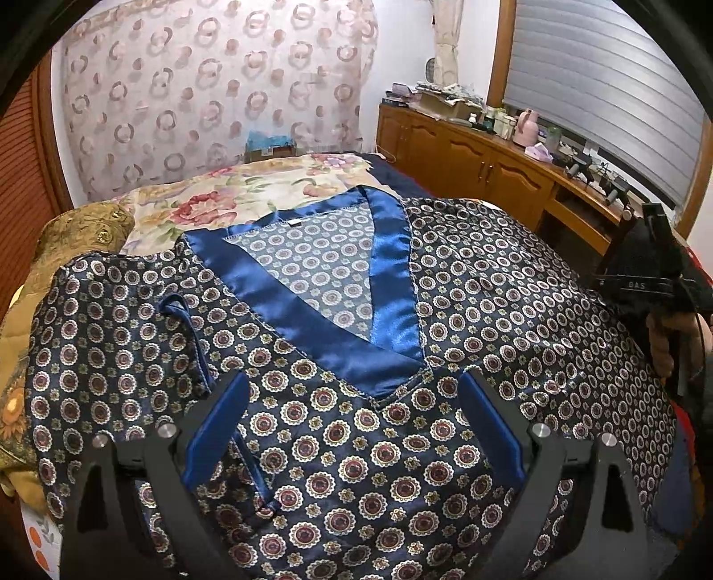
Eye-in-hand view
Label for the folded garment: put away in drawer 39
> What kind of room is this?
A bedroom
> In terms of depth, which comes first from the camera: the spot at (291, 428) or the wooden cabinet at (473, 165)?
The spot at (291, 428).
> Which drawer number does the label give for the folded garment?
The label says drawer 39.
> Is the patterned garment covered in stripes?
No, the garment is covered in round medallion shapes, not stripes.
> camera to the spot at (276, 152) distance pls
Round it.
155 centimeters.
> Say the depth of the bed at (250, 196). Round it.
92 centimeters.
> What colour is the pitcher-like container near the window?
The pitcher-like container is pink.
